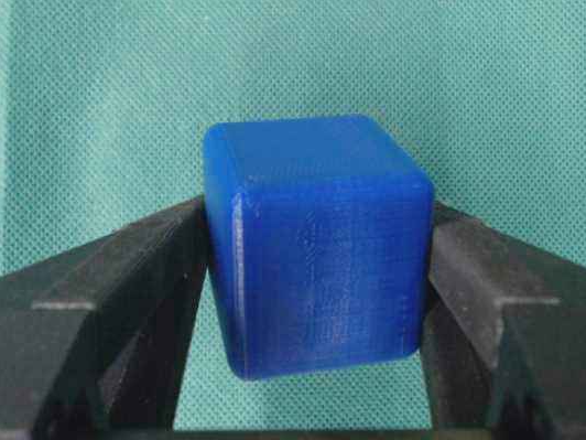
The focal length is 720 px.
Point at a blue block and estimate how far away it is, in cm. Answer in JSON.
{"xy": [315, 243], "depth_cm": 12.7}
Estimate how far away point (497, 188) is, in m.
0.197
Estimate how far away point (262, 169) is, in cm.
13.0
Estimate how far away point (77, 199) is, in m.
0.185
